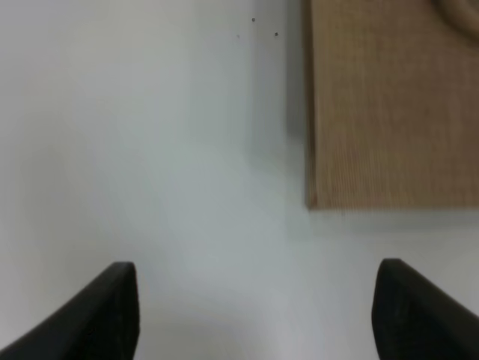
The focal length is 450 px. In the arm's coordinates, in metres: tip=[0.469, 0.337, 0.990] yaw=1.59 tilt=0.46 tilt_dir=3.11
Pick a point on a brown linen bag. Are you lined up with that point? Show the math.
Brown linen bag: at (389, 105)
Where the gripper would land: (240, 234)
Error right in the image ≈ 0.116 m
Error up in the image ≈ 0.100 m
Image right, in the arm's axes = (cos(yaw), sin(yaw)) = (cos(1.59), sin(1.59)) = (-0.019, 1.000)
Image up, in the arm's axes = (-sin(yaw), cos(yaw)) = (-1.000, -0.019)
Move = error right × image right + error up × image up = 0.116 × (-0.019, 1.000) + 0.100 × (-1.000, -0.019) = (-0.102, 0.114) m
Target = tip + move = (0.469, 0.337) + (-0.102, 0.114) = (0.367, 0.451) m
Length of the move = √((-0.102)² + 0.114²) = 0.153 m
Lined up (within 0.02 m)? 0.153 ≥ 0.02, so no
